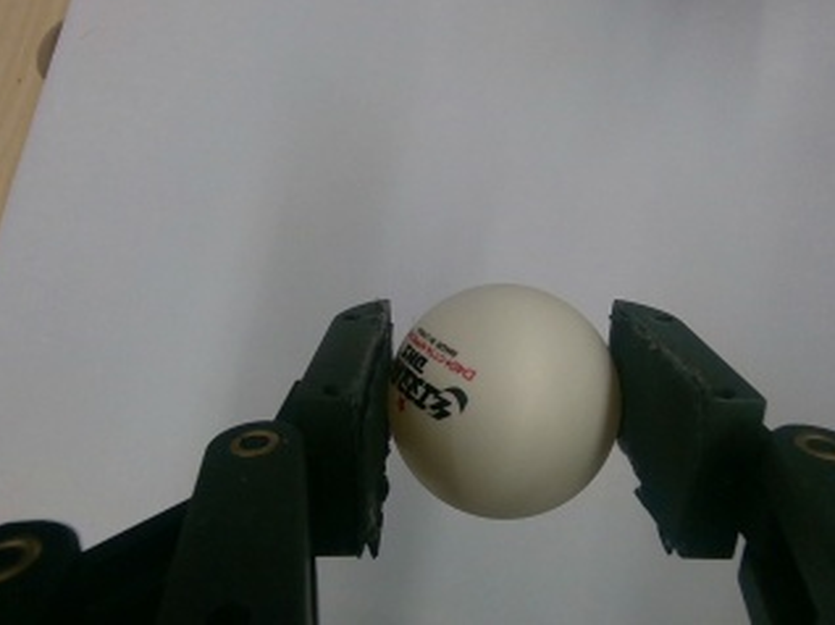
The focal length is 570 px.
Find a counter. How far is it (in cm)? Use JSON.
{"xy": [684, 153], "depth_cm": 26.6}
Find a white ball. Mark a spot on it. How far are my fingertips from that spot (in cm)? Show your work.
Where the fingertips would meet: at (503, 342), depth ≈ 11.2 cm
White ball: at (502, 397), depth ≈ 7.5 cm
Ahead = object depth − fingertip depth = 7.5 − 11.2 = -3.7 cm
Right of the fingertips ≈ -0.4 cm
Down from the fingertips ≈ 0.5 cm
Straight-line distance = √(ahead² + right² + down²) = √((-3.7)² + (-0.4)² + 0.5²) = 3.8 cm
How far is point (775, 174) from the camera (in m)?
0.26
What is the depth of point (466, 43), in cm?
29.6
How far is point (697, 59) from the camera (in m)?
0.27
